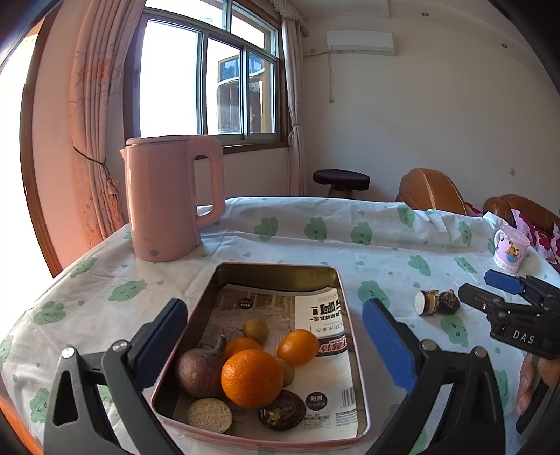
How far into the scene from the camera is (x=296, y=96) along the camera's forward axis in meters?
1.893

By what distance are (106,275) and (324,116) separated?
2589 mm

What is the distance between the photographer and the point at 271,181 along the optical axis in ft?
6.879

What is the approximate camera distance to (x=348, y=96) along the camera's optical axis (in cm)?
196.0

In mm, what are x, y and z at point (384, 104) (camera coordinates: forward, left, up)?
(1820, -1241, 1516)

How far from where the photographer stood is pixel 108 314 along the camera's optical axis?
21.4 cm

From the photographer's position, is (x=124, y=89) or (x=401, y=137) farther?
(x=401, y=137)

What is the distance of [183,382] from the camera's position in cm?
12.3

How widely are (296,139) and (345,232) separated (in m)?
2.056

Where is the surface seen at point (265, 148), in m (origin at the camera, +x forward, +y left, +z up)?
(1.881, 0.078, 0.853)

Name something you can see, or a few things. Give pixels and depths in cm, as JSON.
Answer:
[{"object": "brown round fruit", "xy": [200, 373], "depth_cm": 12.7}, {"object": "pink metal tin", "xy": [280, 271], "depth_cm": 26.3}, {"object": "pink kettle", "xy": [172, 200], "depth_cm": 32.2}]

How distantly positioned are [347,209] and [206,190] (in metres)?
1.153

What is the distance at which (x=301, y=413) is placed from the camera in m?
0.121

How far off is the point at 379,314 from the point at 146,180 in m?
0.348

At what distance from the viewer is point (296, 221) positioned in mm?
419

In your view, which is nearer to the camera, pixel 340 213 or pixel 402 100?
pixel 340 213

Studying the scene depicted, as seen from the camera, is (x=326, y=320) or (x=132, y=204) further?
(x=132, y=204)

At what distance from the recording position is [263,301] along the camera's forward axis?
262 millimetres
